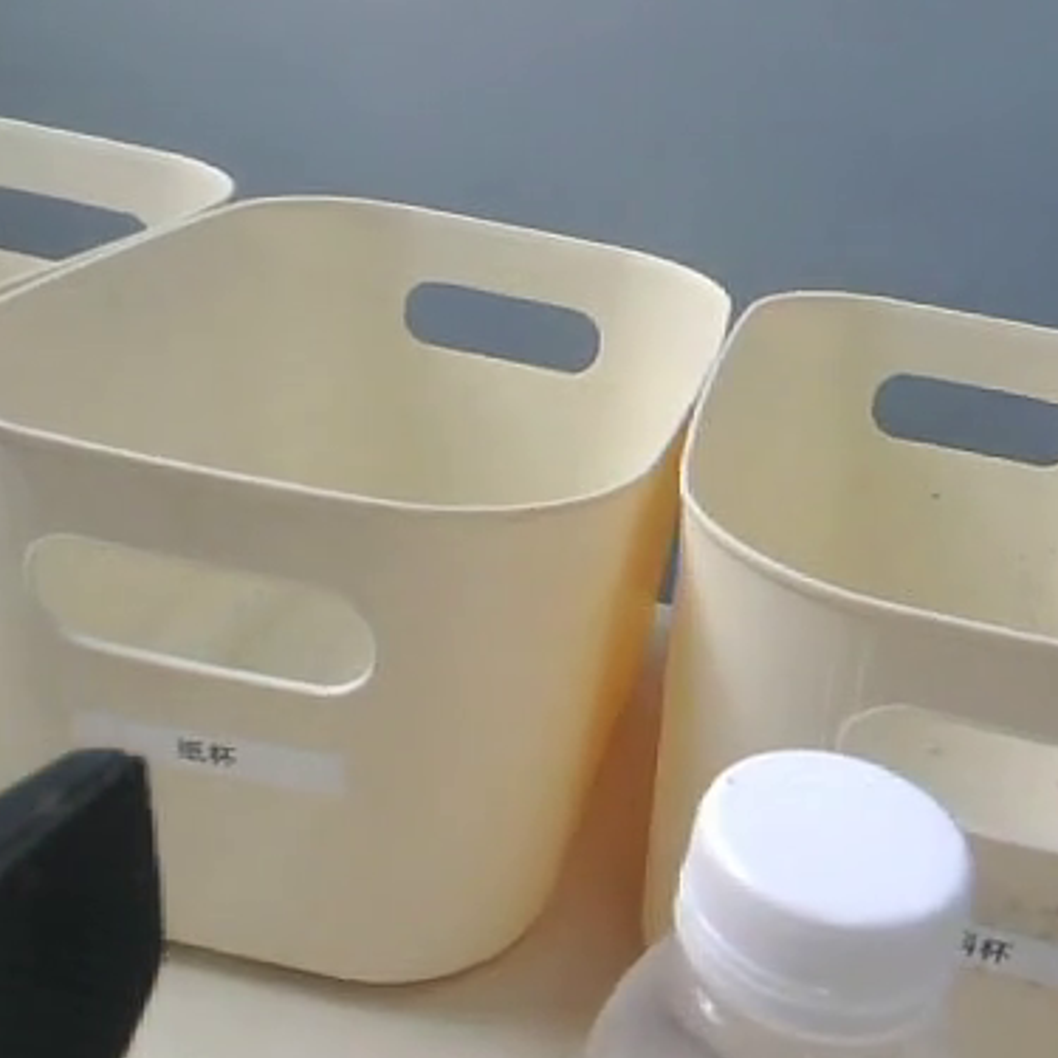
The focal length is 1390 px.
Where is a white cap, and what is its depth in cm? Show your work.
Position in the image: (819, 907)
Opposite edges: (684, 869), (962, 921)
Apparent span = √((962 - 684)² + (921 - 869)²) = 283 px
True span ≈ 3.7 cm
Distance = focal length × true span / apparent span = 1390 × 3.7 / 283 = 18.2 cm
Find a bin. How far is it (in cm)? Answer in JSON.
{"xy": [300, 551], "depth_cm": 29.2}
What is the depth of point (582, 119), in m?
0.82
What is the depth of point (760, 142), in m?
0.80
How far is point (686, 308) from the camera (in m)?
0.49
